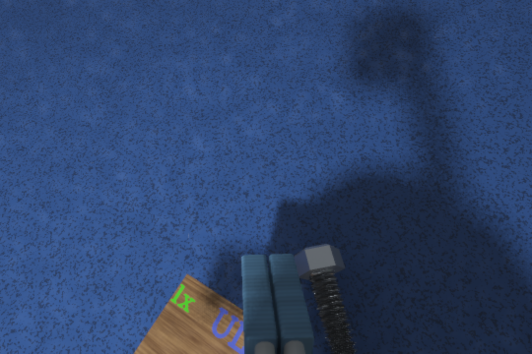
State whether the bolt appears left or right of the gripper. right
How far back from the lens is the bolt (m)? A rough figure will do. approximately 0.13 m
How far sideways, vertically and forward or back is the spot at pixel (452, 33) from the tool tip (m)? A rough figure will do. right 0.14 m / up 0.08 m / forward 0.14 m
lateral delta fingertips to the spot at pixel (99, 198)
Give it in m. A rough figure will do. left 0.09 m
